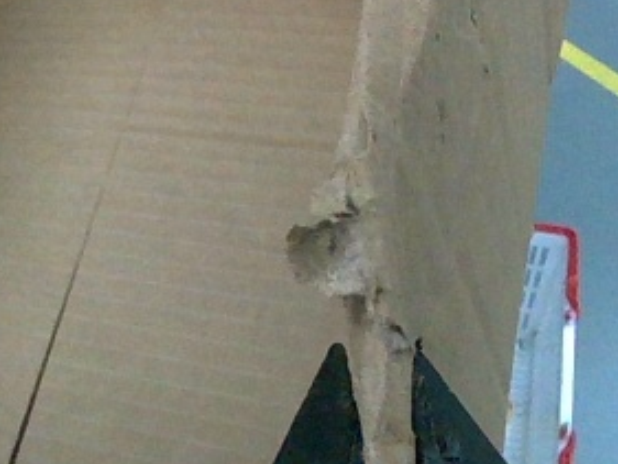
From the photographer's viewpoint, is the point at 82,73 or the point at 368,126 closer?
the point at 368,126

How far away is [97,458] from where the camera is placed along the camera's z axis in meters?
0.28

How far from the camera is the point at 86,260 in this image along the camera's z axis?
311 mm

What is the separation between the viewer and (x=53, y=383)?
29.3 cm

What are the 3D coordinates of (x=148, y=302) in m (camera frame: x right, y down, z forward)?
(-0.054, 0.023, 0.299)

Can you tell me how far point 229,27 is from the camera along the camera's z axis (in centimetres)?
34.2

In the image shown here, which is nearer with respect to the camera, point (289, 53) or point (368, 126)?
point (368, 126)

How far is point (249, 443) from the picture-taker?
271 millimetres

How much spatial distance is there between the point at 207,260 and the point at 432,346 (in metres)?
0.20

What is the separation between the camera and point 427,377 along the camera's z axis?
8.7 cm

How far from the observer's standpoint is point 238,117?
0.32 meters

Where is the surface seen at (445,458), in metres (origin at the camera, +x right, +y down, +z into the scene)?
(0.012, 0.019, 0.078)

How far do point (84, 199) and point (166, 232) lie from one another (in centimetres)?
3.7

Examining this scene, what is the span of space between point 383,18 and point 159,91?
0.860 feet

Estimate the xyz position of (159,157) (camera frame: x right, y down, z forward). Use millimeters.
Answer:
(-55, -28, 324)

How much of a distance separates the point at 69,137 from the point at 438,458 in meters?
0.28

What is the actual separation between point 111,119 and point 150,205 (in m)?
0.04

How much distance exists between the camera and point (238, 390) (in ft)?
0.91

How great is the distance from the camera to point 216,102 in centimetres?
32.9

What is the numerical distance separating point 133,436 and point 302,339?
6.1cm

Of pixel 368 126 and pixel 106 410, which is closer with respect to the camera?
pixel 368 126
